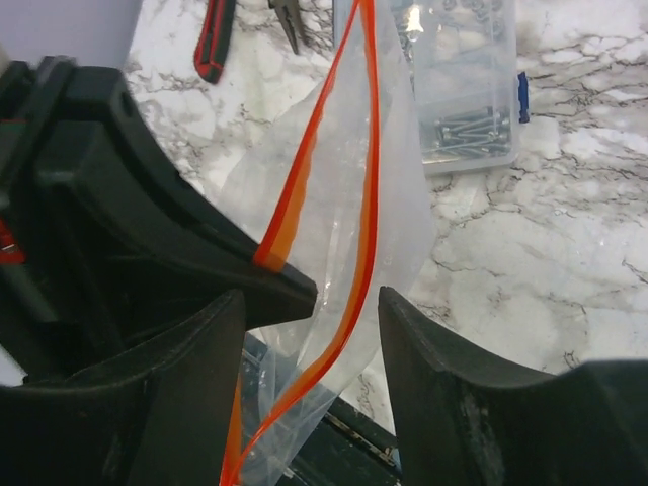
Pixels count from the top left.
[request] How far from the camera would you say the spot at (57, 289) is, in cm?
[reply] 10.5 centimeters
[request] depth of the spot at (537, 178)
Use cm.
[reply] 28.3 centimeters
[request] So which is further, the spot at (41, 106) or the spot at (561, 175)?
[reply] The spot at (561, 175)
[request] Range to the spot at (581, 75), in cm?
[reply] 27.1 centimeters
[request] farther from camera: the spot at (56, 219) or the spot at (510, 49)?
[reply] The spot at (510, 49)
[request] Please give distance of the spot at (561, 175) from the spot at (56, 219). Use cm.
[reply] 29.5 centimeters
